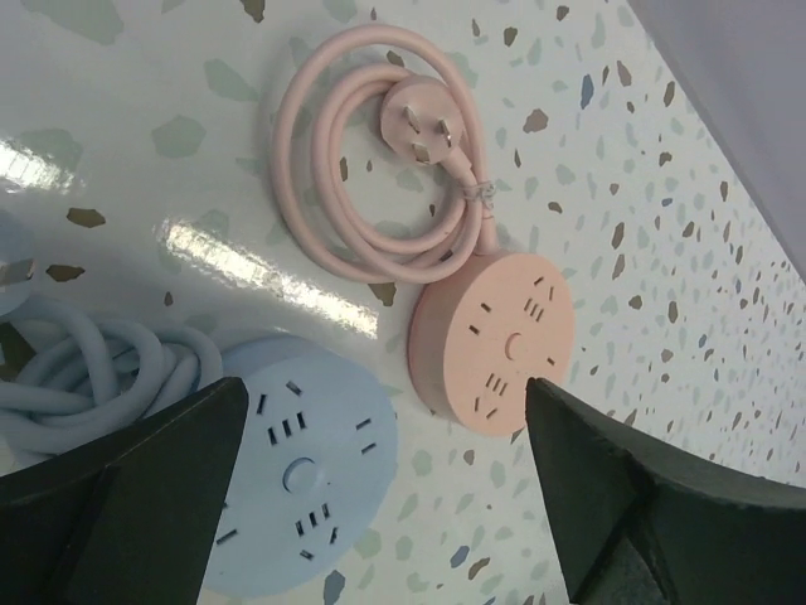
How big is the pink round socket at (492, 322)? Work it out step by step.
True size ≈ 9.3 cm
Opposite edges: (480, 433), (501, 253)
Size in pixels = √((501 - 480)² + (433 - 253)²) = 181 px
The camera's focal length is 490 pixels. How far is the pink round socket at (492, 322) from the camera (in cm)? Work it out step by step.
Distance = focal length × true size / size in pixels = 490 × 9.3 / 181 = 25.2 cm
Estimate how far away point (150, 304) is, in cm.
18.3
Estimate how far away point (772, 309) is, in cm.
55.0
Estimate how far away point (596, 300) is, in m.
0.35
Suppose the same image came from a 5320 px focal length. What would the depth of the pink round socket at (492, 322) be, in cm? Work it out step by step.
Distance = focal length × true size / size in pixels = 5320 × 9.3 / 181 = 273.3 cm
